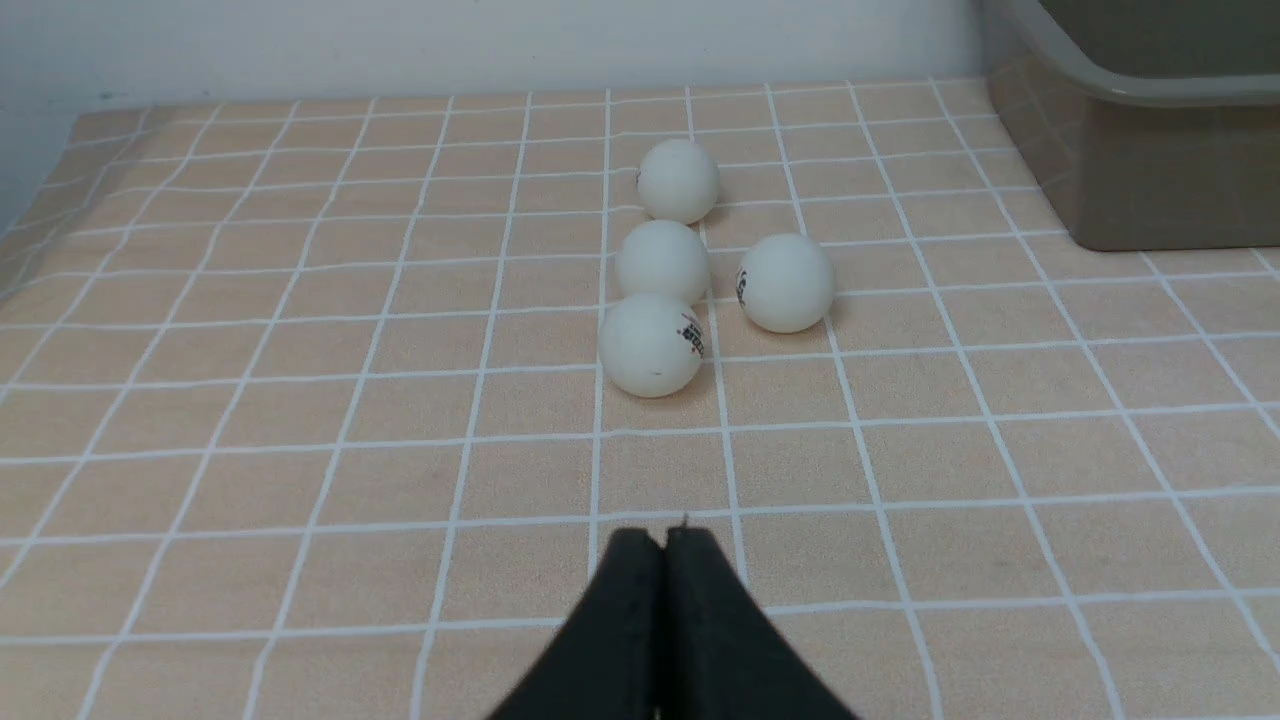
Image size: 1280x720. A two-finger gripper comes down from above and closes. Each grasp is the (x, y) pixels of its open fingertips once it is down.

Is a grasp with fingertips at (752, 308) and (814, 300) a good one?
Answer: No

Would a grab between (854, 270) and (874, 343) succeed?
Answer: No

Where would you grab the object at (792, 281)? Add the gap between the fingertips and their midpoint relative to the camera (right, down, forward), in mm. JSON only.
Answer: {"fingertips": [[695, 312], [870, 296]], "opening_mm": 73, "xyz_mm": [58, -28, 374]}

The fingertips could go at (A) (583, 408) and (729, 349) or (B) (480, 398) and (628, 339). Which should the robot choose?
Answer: A

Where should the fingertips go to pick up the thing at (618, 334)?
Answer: [[598, 408], [717, 347]]

